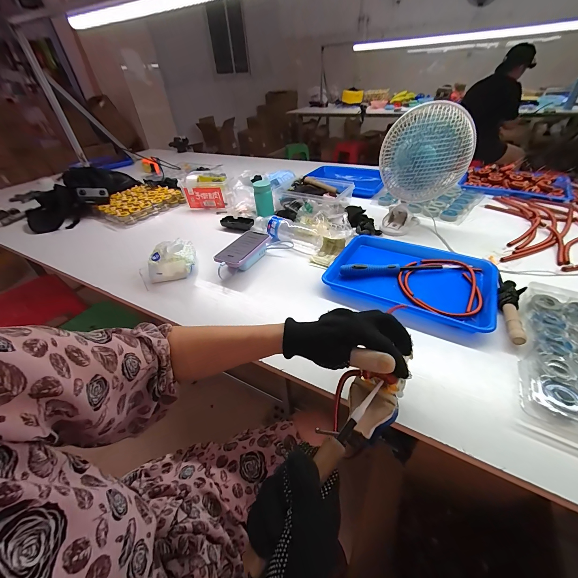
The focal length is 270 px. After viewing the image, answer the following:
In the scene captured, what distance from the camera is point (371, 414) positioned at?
11.82 inches

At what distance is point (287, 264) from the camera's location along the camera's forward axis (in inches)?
27.98

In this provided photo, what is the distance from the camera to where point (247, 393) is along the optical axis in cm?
121.1

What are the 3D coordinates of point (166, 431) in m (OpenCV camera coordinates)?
(-0.526, 0.612, 1.145)

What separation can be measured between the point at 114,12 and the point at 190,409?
149.1 cm

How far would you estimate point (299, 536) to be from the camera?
0.743ft

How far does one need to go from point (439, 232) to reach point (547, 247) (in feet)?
0.82

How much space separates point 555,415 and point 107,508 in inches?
21.20

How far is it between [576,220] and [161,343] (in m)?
1.15

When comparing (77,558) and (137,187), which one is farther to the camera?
(137,187)

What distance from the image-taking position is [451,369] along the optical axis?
439 millimetres

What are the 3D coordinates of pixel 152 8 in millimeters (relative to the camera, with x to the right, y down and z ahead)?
(-430, -882, 838)

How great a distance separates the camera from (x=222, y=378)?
1232 mm

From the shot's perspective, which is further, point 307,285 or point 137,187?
point 137,187

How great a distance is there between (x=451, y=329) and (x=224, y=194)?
35.93 inches

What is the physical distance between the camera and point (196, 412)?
1.18 meters

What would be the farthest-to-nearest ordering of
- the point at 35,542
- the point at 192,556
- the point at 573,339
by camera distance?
1. the point at 573,339
2. the point at 192,556
3. the point at 35,542

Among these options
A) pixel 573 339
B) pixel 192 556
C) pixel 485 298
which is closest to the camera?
pixel 192 556

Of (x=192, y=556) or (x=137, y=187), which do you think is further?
(x=137, y=187)

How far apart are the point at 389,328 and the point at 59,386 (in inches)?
12.50

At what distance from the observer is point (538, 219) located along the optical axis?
0.79 metres

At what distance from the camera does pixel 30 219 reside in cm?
103.9

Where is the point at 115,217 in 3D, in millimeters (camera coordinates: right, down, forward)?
(-604, -248, 928)
